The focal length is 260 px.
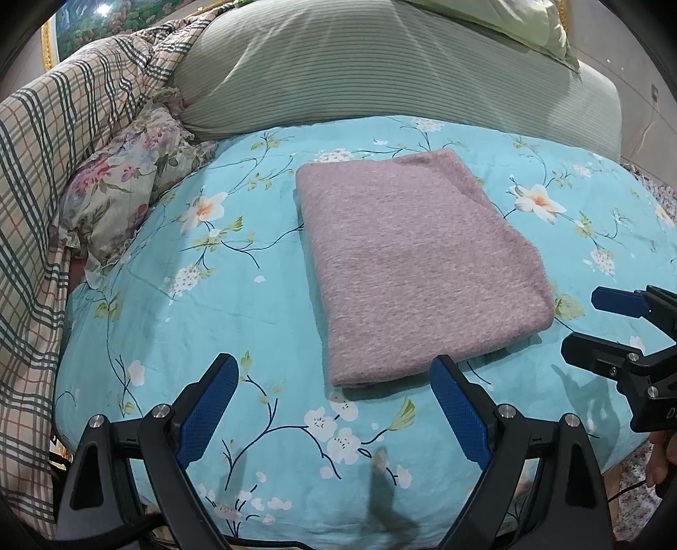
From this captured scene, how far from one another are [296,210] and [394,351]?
0.25 m

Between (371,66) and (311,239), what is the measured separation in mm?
449

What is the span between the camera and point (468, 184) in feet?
0.94

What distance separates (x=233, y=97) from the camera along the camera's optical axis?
0.46 m

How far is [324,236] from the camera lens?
255 mm

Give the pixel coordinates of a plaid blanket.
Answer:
[47,161]

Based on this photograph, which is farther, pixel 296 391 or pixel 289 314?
pixel 289 314

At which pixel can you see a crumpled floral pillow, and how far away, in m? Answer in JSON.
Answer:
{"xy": [123, 191], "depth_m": 0.350}

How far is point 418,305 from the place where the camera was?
0.686 feet

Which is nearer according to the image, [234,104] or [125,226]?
[125,226]

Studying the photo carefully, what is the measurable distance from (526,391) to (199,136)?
0.79 meters

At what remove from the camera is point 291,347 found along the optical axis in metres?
0.23

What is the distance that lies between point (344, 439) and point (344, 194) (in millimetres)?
250

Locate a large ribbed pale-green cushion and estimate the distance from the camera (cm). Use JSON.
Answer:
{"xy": [381, 72], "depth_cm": 41.4}

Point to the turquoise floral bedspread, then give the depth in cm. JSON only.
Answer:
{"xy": [178, 322], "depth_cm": 26.0}

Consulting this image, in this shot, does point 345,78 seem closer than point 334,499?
No

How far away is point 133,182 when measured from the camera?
0.37 metres

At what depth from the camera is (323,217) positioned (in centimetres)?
27.2

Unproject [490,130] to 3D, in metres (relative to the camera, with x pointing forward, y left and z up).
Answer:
(0.454, -0.369, 0.363)

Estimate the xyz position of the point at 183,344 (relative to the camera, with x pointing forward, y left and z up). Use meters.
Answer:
(0.241, 0.161, -0.063)

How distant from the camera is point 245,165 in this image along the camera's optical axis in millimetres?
454
